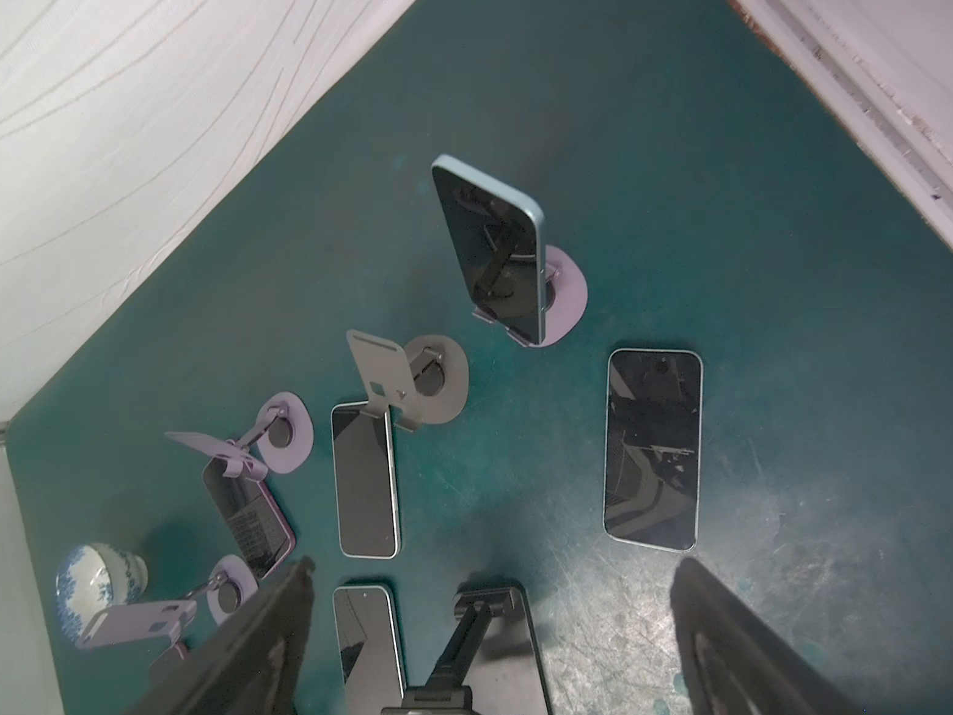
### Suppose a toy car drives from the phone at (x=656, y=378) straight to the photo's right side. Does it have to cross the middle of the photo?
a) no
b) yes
a)

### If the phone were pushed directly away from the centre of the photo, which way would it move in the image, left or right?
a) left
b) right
b)

